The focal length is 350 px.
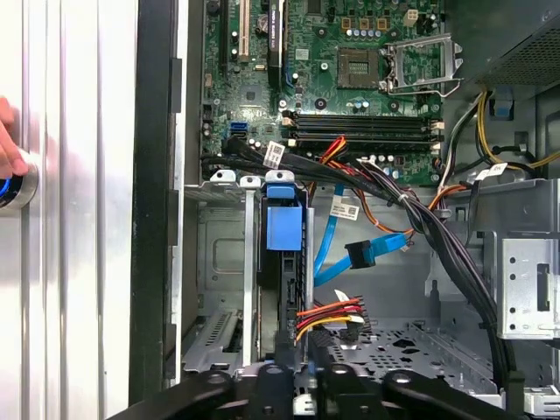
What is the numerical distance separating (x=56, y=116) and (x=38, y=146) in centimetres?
3.7

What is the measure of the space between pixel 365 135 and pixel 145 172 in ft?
0.764

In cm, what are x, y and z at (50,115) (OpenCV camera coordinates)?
(-24.4, -10.5, 36.8)

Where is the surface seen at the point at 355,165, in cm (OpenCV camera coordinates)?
(6.9, -4.2, 30.7)

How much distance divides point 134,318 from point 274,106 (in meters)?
0.246

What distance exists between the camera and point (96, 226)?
36.9cm

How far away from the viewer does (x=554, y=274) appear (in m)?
0.208

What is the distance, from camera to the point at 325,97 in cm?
35.6

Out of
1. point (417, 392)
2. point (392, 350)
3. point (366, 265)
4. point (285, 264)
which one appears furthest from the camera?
point (392, 350)

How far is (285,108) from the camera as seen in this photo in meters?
0.355

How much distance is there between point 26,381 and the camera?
14.32 inches

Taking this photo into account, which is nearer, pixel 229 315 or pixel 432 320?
pixel 229 315

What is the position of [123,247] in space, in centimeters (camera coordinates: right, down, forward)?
(-16.4, 3.6, 36.9)

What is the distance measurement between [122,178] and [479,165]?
0.380 meters

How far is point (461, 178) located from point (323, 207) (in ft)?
0.491

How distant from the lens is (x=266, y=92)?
1.165ft

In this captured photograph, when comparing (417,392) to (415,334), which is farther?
(415,334)

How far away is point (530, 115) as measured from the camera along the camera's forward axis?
1.212ft

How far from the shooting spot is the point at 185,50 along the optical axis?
0.661ft

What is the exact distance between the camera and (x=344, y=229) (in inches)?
14.54

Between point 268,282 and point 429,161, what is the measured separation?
0.235m

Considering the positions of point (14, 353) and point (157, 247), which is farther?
point (14, 353)

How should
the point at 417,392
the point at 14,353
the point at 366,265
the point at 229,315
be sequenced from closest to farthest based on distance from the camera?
the point at 417,392 → the point at 366,265 → the point at 229,315 → the point at 14,353
